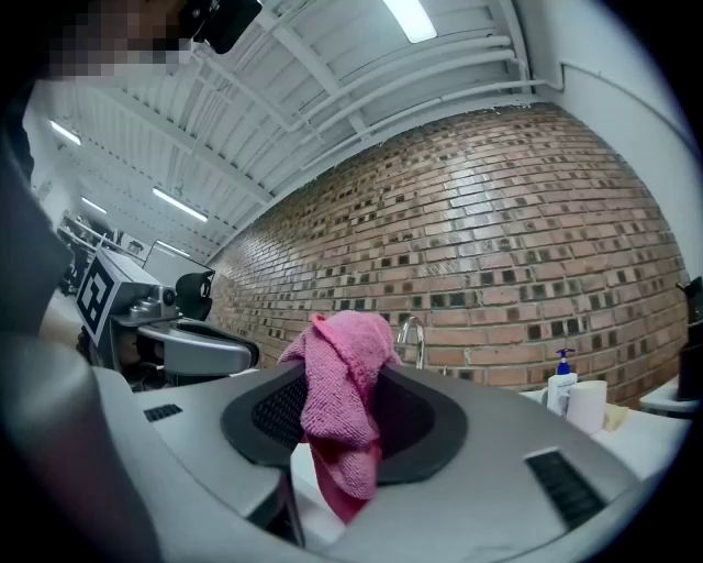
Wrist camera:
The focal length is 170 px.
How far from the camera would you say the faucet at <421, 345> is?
443 mm.
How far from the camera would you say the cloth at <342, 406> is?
77 mm.
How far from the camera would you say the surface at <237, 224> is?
3213 mm.
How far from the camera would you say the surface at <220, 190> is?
2319 mm.
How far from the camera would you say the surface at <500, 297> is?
413 mm.
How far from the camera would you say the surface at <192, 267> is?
2292 mm.
